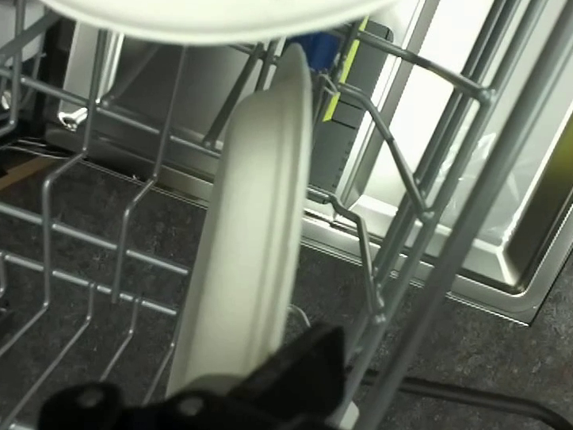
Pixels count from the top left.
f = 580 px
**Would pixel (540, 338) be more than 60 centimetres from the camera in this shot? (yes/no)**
Yes

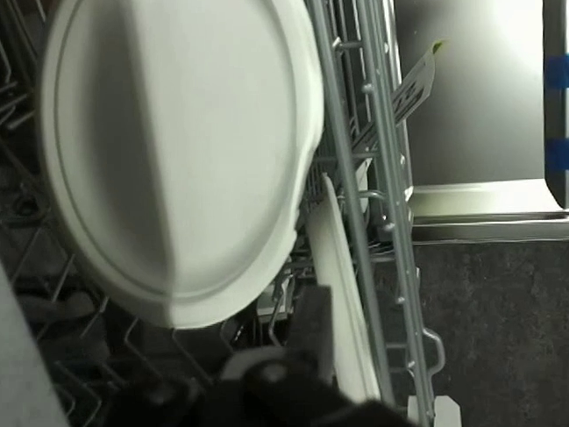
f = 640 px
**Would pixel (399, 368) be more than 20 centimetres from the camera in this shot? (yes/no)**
Yes

